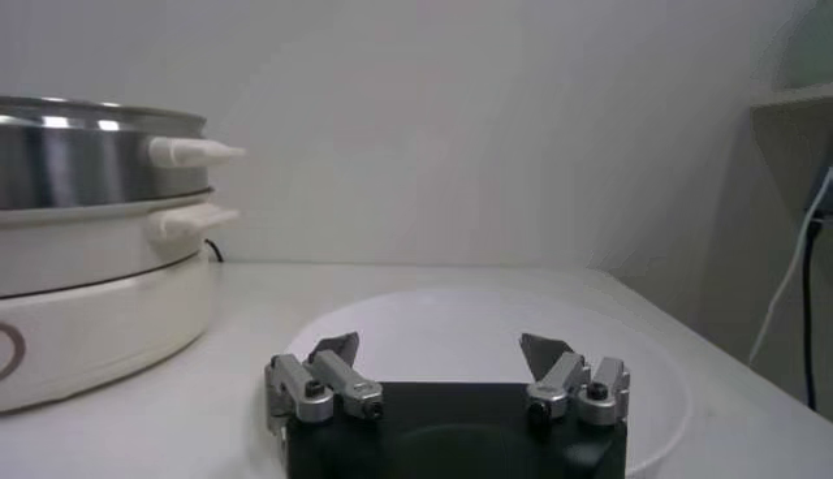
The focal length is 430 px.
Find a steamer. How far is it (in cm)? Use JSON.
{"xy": [99, 246], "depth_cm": 32.6}
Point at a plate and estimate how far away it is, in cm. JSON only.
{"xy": [456, 319], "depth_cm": 48.4}
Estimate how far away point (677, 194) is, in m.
0.732
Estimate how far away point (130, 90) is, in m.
0.686
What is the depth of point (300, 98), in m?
0.684
